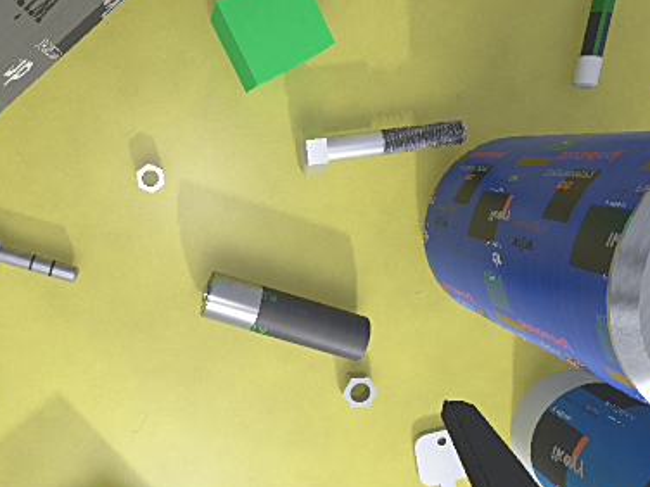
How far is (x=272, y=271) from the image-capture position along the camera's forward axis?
23.4 cm

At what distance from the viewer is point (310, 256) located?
23.7 cm

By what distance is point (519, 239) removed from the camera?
0.181 meters

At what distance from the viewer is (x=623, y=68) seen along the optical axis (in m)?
0.259

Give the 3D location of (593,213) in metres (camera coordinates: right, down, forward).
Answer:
(0.065, -0.007, 0.156)

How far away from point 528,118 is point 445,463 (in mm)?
150

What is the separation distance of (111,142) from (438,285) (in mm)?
145

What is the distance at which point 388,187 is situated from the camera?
24.1cm

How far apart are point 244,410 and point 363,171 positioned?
11.0 cm

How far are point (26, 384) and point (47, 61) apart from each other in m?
0.124

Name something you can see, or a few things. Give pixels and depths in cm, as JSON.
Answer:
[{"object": "can", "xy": [631, 259], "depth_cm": 14.4}, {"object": "bolt", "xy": [370, 144], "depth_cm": 22.3}, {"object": "nut", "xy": [147, 187], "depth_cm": 21.1}, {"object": "battery", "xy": [286, 316], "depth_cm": 22.0}, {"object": "block", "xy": [270, 26], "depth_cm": 19.0}]

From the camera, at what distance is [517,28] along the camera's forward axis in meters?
0.244

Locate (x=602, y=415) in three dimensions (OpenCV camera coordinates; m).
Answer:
(0.103, 0.065, 0.239)

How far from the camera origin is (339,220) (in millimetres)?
238

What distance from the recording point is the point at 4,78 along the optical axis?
0.559 ft
